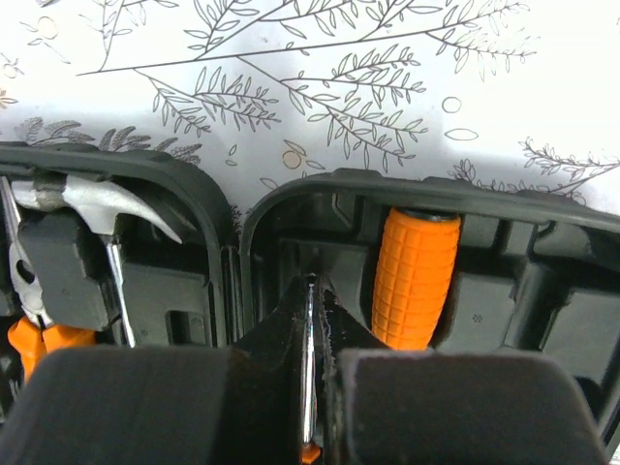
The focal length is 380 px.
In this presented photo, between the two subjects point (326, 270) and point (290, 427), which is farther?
point (326, 270)

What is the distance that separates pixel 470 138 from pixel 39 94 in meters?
0.172

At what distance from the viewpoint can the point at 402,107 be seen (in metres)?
0.135

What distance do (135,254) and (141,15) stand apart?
0.297ft

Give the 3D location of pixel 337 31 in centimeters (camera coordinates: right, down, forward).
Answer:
(0.8, -7.0, 12.8)

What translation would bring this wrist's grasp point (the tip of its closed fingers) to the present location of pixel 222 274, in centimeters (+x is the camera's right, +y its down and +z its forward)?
(-3.3, -0.5, -0.8)

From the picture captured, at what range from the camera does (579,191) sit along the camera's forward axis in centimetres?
13.7

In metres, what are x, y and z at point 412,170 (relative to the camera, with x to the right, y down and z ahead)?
(0.037, -0.025, 0.144)

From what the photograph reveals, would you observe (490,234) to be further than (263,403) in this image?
Yes

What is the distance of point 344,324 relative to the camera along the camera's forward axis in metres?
0.094

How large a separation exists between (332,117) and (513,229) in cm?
7.5

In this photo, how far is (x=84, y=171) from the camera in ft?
0.441

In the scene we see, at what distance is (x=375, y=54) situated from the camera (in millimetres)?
129

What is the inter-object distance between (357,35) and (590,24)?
71mm

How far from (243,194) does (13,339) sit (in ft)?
0.458

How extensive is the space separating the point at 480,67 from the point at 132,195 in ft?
0.425

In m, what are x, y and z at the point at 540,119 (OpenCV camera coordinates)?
(0.078, -0.040, 0.129)

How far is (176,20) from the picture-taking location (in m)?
0.134

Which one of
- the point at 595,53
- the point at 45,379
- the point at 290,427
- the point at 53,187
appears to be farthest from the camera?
the point at 53,187

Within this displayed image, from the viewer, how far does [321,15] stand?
0.415 feet

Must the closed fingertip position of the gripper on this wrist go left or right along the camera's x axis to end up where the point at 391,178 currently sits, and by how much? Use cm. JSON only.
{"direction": "right", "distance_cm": 2.9}

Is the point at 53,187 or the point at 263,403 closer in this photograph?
the point at 263,403

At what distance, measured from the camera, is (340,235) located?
14.5cm

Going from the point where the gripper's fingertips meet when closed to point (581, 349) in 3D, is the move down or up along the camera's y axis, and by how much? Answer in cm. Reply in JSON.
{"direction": "down", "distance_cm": 2.3}

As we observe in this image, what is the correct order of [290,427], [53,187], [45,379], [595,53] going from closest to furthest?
[45,379] < [290,427] < [595,53] < [53,187]

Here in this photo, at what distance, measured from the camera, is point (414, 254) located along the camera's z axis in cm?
12.8

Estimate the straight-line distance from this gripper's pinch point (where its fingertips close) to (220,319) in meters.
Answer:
0.040
